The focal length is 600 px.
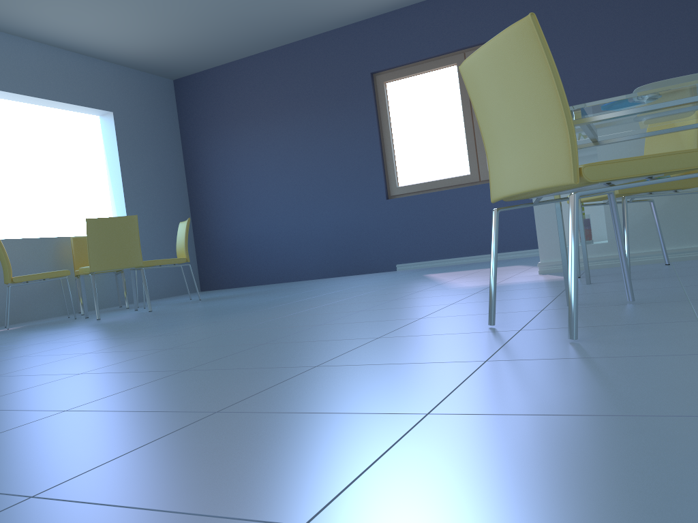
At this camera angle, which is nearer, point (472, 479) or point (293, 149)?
point (472, 479)

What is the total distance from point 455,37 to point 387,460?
17.9 ft

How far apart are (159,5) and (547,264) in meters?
3.89

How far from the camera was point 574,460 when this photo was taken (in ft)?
2.09

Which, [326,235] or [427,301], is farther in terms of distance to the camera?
[326,235]

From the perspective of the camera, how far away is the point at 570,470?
61cm

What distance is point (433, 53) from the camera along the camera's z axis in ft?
18.6

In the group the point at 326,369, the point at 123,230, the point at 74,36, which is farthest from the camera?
the point at 74,36

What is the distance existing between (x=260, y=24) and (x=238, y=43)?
1.67 ft

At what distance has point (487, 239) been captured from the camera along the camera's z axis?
5.57 metres

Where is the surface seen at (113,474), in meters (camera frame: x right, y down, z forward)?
(-0.31, 0.28, 0.78)

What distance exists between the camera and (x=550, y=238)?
3.22 metres

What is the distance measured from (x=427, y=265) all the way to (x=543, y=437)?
5149mm

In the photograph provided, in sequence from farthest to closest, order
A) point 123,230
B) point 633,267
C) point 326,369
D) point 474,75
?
point 123,230 > point 633,267 > point 474,75 > point 326,369

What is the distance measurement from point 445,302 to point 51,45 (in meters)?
5.00

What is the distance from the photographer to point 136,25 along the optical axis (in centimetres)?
542

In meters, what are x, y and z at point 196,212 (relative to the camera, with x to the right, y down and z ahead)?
(-1.78, -0.58, 7.05)

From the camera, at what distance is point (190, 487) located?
70 centimetres

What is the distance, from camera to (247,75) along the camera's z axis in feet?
21.7

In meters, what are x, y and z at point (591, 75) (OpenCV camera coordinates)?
(2.04, -1.56, 5.08)

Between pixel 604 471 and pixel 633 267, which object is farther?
pixel 633 267

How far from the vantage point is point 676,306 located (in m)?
1.58

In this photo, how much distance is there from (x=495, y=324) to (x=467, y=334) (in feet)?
0.46
